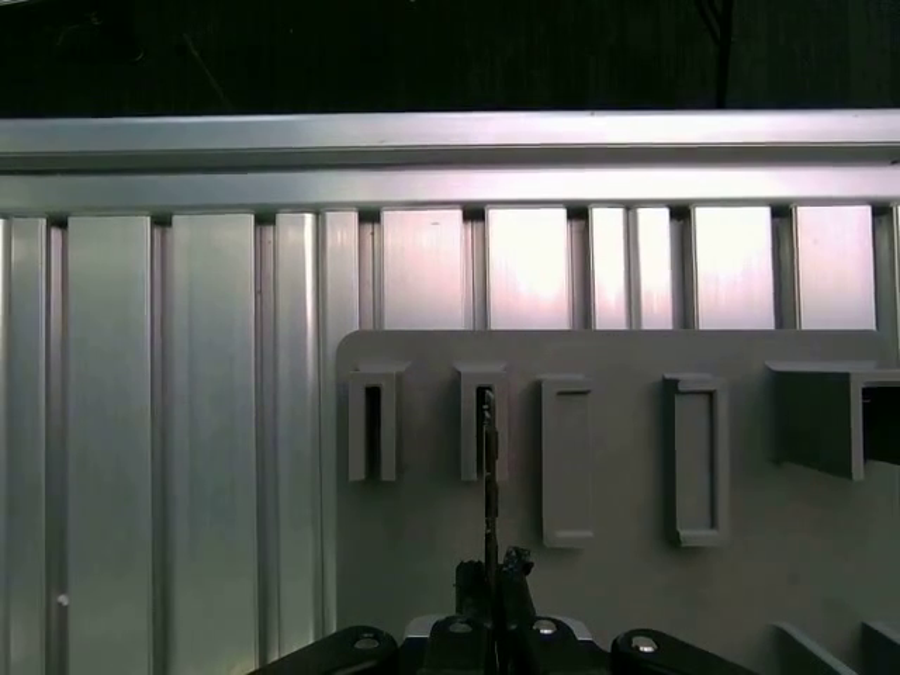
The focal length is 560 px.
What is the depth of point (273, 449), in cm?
20.7
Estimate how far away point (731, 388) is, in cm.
20.5
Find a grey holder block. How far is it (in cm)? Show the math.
Location: (836, 408)
Edges: (834, 363), (834, 474)
Size in pixels = 474 - 363 = 111 px
Physical size ≈ 3.5 cm
Distance = focal length · physical size / size in pixels = 560 · 3.5 / 111 = 17.7 cm
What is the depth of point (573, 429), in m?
0.195
